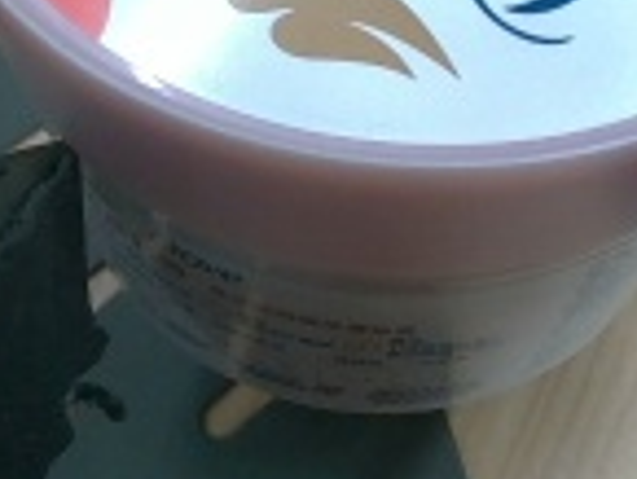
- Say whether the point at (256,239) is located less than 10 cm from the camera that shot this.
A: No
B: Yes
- B
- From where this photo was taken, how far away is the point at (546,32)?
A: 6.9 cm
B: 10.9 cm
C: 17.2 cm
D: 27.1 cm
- A
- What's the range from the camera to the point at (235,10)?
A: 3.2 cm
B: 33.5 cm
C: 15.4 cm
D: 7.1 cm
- D
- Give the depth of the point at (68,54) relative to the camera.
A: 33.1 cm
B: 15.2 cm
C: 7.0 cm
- C
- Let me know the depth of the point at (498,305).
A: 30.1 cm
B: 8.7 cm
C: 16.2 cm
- B
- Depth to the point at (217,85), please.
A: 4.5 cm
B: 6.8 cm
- B
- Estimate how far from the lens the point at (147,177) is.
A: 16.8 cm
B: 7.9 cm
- B
